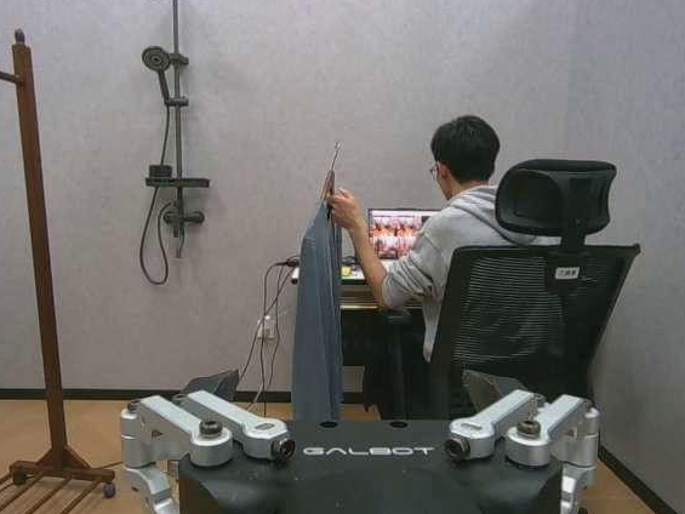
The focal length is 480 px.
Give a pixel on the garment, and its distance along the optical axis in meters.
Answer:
[319, 304], 1.253 meters

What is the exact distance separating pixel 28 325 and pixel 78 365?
0.32m

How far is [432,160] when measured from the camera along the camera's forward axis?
2252 mm

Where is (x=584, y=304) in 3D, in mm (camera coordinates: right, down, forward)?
(600, 119, 1187)

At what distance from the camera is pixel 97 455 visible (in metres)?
1.92

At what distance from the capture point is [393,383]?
1420mm

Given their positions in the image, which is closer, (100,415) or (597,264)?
(597,264)

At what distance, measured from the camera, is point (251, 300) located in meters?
2.36

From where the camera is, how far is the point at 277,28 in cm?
220.7

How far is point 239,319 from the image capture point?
2.37m

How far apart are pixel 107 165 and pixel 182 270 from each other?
0.62 m

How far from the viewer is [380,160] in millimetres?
2289

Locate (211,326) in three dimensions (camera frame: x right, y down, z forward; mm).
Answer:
(-661, 353, 2373)

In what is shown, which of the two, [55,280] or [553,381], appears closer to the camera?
[553,381]

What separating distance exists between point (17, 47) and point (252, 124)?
1.00m

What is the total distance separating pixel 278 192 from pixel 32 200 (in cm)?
106.2

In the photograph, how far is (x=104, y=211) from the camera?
2294mm

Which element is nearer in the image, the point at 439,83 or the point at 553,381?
the point at 553,381
